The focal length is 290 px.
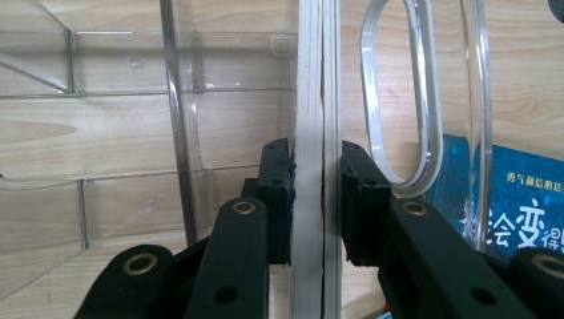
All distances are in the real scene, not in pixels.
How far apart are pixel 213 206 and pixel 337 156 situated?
0.138 meters

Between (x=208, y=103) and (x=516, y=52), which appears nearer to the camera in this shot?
(x=208, y=103)

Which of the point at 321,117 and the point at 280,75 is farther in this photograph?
the point at 280,75

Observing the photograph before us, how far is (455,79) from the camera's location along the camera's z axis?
243mm

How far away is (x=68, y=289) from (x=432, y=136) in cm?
23.3

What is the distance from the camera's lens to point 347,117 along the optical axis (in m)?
0.228

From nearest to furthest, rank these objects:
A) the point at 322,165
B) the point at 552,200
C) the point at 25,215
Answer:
the point at 322,165 → the point at 25,215 → the point at 552,200

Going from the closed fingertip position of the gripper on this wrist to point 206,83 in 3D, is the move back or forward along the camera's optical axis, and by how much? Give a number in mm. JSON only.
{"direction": "forward", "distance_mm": 96}

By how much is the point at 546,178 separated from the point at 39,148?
37.4 cm

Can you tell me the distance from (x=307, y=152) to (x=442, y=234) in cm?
4.3

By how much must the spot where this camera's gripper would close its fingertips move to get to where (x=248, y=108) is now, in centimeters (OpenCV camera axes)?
(-3.5, -4.0, 10.1)

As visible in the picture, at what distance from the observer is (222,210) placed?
0.073 m

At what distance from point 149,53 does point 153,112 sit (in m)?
0.041

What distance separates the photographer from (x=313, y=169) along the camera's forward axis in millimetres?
90

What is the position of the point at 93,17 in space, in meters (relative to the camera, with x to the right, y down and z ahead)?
(-0.127, -0.096, 0.194)

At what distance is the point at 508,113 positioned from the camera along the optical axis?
10.18 inches

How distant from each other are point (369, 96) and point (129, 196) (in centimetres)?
16.7

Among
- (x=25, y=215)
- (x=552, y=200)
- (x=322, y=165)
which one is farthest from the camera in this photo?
(x=552, y=200)

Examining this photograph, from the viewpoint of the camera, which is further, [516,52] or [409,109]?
[516,52]

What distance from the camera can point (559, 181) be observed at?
233 millimetres

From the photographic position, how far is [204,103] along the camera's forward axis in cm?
20.7

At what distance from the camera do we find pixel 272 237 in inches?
3.27

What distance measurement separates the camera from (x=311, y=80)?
0.307ft

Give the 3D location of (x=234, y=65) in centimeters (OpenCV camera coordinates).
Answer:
(-3.5, -6.9, 21.1)

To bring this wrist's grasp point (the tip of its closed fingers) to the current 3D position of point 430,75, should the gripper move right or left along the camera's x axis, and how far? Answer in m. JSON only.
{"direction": "right", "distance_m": 0.037}

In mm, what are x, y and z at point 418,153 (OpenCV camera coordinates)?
(114, -5, 240)

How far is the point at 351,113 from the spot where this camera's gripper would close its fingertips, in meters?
0.131
